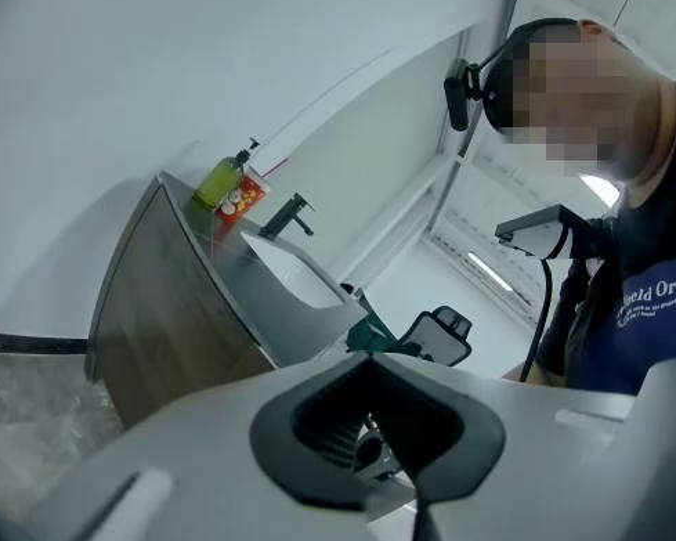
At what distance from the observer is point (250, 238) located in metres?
0.556

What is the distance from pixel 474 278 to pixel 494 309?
0.853 metres

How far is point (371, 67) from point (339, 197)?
32.52 inches

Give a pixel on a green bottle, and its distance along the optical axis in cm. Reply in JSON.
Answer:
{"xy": [220, 183], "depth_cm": 41.7}

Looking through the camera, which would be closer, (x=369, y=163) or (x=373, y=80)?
(x=373, y=80)

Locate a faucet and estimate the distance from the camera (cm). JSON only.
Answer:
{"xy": [290, 216], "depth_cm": 70.1}

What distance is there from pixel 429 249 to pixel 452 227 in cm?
96.0

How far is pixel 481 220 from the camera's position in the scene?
291.3 centimetres

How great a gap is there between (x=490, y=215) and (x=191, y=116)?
3506 mm

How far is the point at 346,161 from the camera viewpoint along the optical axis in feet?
3.550

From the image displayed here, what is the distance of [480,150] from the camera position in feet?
5.993

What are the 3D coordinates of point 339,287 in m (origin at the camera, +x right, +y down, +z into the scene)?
(0.005, 0.076, 0.952)

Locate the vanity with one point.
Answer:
[170,310]

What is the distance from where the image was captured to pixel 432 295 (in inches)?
170.28

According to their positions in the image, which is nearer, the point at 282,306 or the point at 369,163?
the point at 282,306

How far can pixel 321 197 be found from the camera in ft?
3.874

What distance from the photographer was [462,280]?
4176mm

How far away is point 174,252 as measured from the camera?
308 millimetres

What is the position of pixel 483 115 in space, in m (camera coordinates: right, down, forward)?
(1.246, -1.361, 1.275)

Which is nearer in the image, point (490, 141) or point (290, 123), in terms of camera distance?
point (290, 123)
